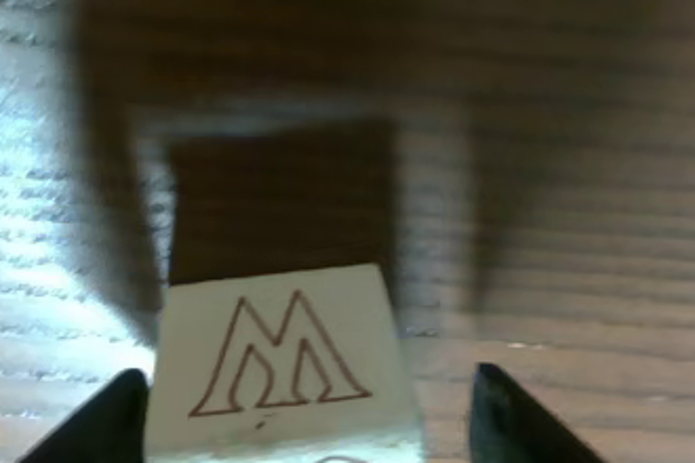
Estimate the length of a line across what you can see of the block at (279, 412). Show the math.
Real size ≈ 3.1 cm
Edges: (147, 416), (419, 409)
Size in pixels = √((419 - 147)² + (416 - 409)²) = 272 px
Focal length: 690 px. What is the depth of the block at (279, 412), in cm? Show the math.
Distance from the camera = focal length × real size / size in pixels = 690 × 3.1 / 272 = 7.9 cm
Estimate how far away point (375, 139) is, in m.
0.090
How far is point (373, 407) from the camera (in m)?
0.077
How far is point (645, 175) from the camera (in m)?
0.096
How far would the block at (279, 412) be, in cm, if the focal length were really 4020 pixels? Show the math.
Distance from the camera = focal length × real size / size in pixels = 4020 × 3.1 / 272 = 45.8 cm
